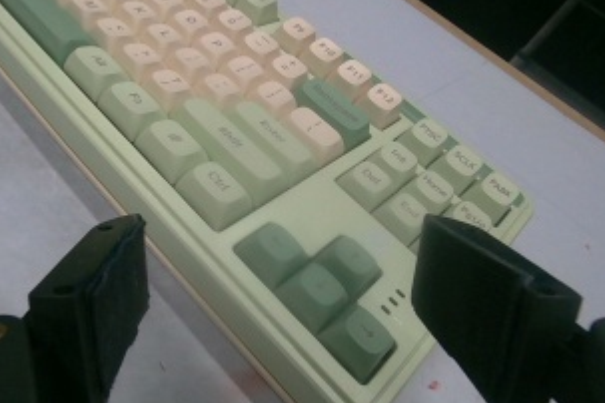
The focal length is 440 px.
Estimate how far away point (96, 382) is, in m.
0.072
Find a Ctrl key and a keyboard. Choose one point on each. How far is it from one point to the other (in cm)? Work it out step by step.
Ctrl key: pixel (210, 188), depth ≈ 14.5 cm
Keyboard: pixel (240, 134), depth ≈ 16.5 cm
Difference in the image plane ≈ 2.4 cm
Depth difference = 16.5 - 14.5 = 2.0 cm
Straight-line distance = sqrt(difference in the image plane^2 + depth difference^2) = sqrt(2.4^2 + 2.0^2) = 3.1 cm
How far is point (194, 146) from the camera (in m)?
0.154
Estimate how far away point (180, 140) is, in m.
0.154
